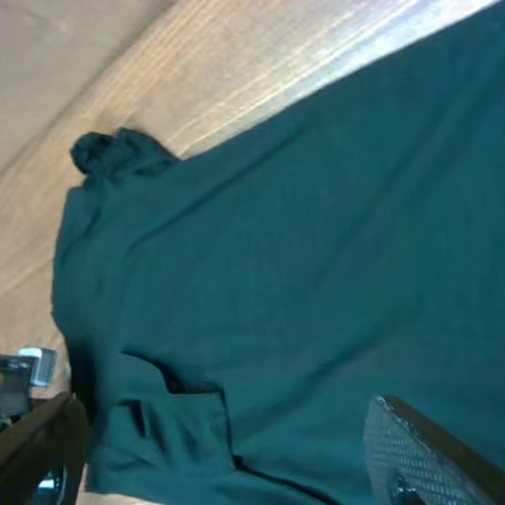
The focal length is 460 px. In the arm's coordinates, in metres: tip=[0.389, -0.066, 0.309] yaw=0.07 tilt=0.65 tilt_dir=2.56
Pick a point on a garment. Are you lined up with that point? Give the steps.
Garment: pixel (411, 247)
Where the gripper would land if it went straight down: (432, 278)
Gap right in the image ≈ -0.016 m
Gap up in the image ≈ 0.023 m
Image right, in the arm's axes = (cos(yaw), sin(yaw)) = (cos(0.07), sin(0.07)) = (0.998, 0.070)
Image up, in the arm's axes = (-sin(yaw), cos(yaw)) = (-0.070, 0.998)
Move = gap right · image right + gap up · image up = -0.016 · (0.998, 0.070) + 0.023 · (-0.070, 0.998) = (-0.018, 0.022) m
Target = tip + move = (0.389, -0.066) + (-0.018, 0.022) = (0.371, -0.044) m
Length of the move = √((-0.018)² + 0.022²) = 0.028 m
Lined up (within 0.02 m)? 0.028 ≥ 0.02, so no
